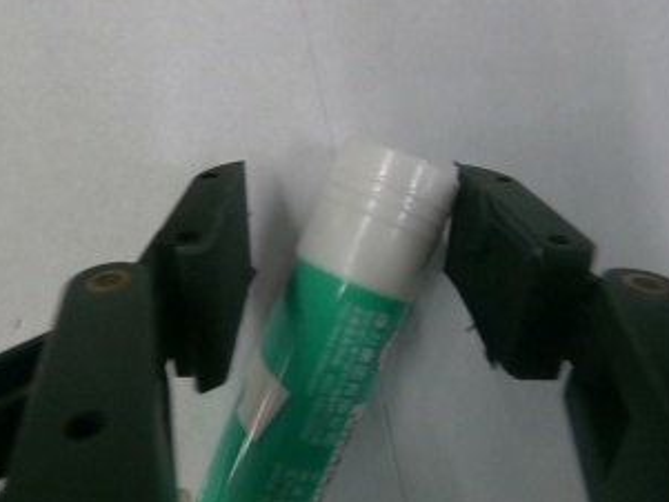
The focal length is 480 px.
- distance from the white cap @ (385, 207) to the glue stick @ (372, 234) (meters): 0.006
